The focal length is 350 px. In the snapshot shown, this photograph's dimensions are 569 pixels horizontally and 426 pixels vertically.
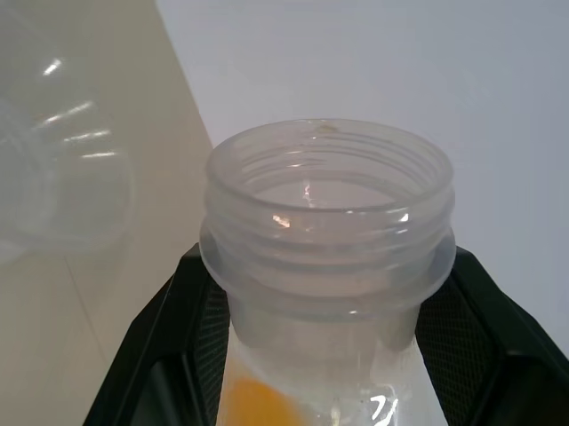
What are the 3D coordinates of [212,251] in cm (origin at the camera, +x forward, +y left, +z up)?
(7.2, 1.4, -0.8)

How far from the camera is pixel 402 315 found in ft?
0.232

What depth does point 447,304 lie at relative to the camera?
2.70 inches

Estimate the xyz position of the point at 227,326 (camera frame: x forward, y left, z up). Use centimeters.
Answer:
(7.5, 1.1, -2.4)

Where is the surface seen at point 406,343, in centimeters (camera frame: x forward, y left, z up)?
(8.0, -2.9, -3.0)

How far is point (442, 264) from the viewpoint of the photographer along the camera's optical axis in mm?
72

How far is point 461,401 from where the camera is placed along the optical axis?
6.6 cm

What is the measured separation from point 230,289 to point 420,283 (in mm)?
38

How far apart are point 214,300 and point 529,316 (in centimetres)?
5.8

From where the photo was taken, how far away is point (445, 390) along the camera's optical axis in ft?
0.234

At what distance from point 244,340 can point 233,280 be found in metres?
0.019

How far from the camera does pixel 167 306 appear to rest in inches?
2.52

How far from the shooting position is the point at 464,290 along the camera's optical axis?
66 millimetres

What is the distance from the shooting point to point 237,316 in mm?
74

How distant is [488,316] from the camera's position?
0.061 meters
